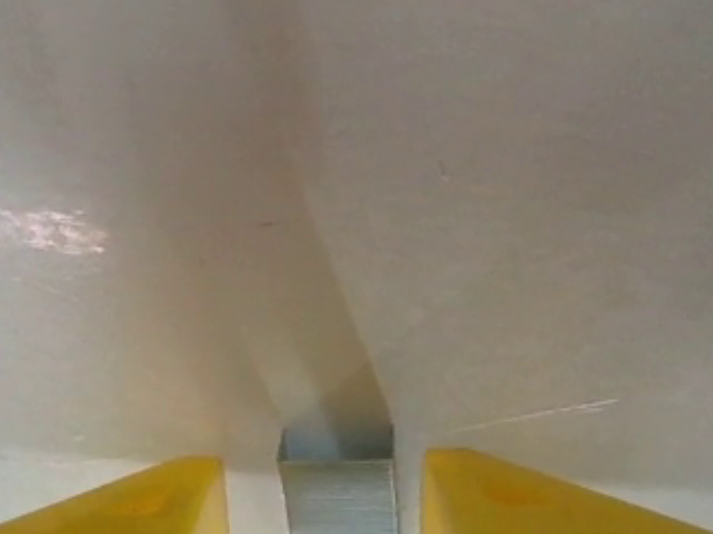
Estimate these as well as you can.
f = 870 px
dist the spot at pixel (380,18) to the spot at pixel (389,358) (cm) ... 4
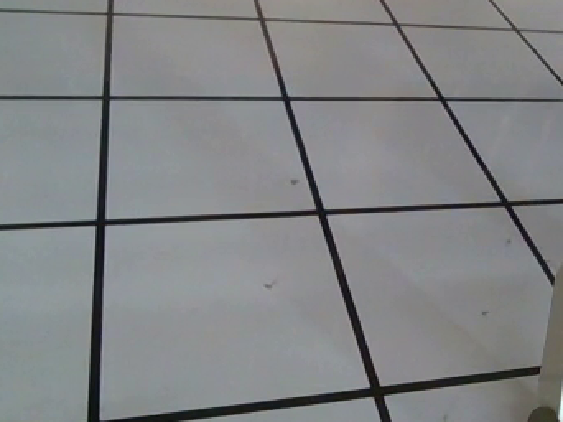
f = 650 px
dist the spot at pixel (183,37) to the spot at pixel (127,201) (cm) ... 16
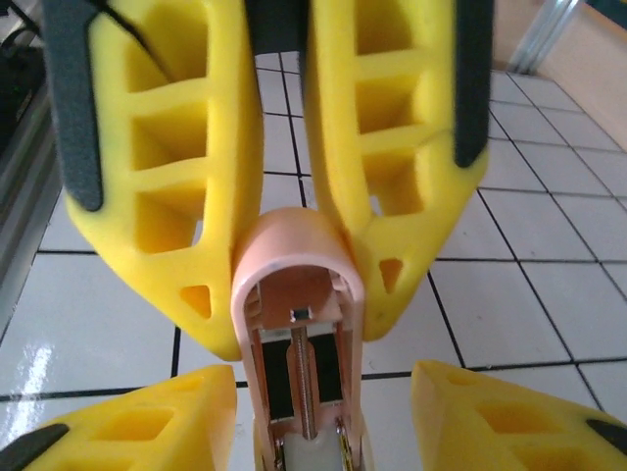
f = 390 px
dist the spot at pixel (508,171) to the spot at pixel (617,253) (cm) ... 14
